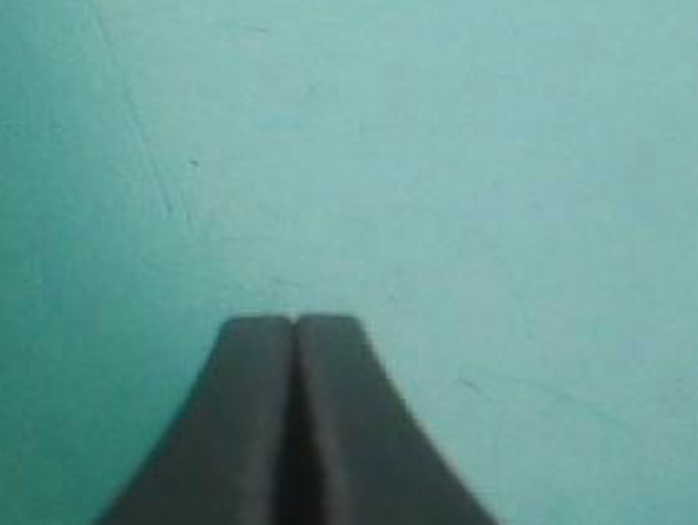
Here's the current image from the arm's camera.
Pixel <565, 419> is at a depth of 0.36 m.
From the lens, pixel <142, 214> is about 0.35 m away.
From the lens, pixel <68, 45> is about 0.36 m away.
Pixel <513, 16> is at a depth of 0.37 m.
Pixel <199, 350> sits 0.35 m from the camera.
In this image, the depth of pixel <577, 139> is roughly 0.37 m.
